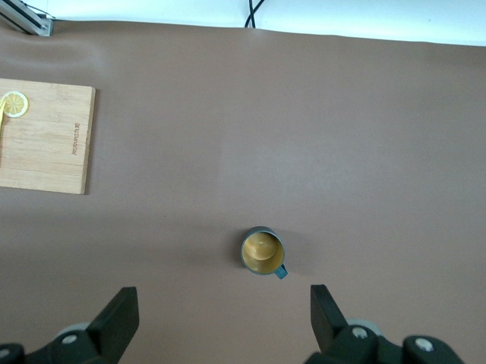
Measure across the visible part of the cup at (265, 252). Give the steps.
True size ≈ 9.2 cm
Opposite edges: (241, 252), (284, 252)
Size in pixels = 284 - 241 = 43 px
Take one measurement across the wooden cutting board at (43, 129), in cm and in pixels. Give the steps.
True size ≈ 23.8 cm
Opposite edges: (38, 189), (48, 82)
Size in pixels = sqrt((48 - 38)^2 + (189 - 82)^2) = 107 px
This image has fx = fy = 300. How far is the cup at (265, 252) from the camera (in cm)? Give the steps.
Distance from the camera = focal length * true size / size in pixels = 300 * 9.2 / 43 = 64.2 cm
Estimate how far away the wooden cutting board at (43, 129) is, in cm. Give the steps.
Distance from the camera = focal length * true size / size in pixels = 300 * 23.8 / 107 = 66.7 cm
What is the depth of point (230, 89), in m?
0.65
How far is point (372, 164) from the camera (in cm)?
63.7
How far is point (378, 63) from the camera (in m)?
0.64
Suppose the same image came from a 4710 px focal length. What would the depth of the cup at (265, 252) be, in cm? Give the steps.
Distance from the camera = focal length * true size / size in pixels = 4710 * 9.2 / 43 = 1007.7 cm
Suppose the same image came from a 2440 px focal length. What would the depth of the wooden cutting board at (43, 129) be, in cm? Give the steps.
Distance from the camera = focal length * true size / size in pixels = 2440 * 23.8 / 107 = 542.7 cm
